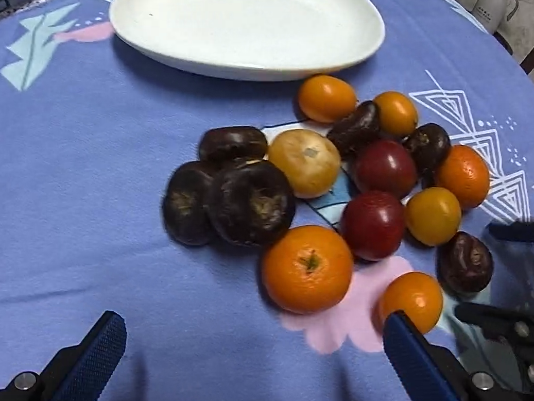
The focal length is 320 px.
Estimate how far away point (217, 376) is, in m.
0.147
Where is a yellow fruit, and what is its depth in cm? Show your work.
Pixel: (304, 163)
Edges: (284, 131), (330, 190)
Size in pixels = sqrt((330 - 284)**2 + (190 - 131)**2) = 75 px
Real size ~ 4.2 cm
Distance = focal length * real size / size in pixels = 320 * 4.2 / 75 = 17.9 cm
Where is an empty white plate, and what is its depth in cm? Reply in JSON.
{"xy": [248, 14], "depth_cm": 25.9}
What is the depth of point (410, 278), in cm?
15.1
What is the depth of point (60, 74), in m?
0.224
